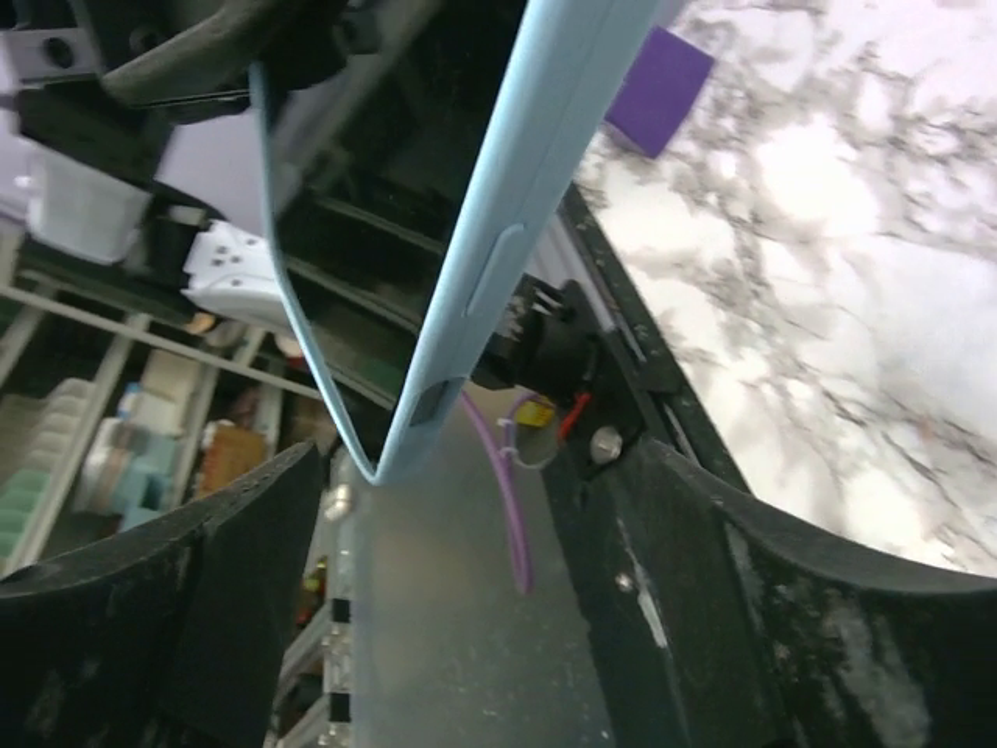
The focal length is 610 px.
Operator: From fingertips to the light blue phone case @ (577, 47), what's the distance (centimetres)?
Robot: Estimated at 10.9 cm.
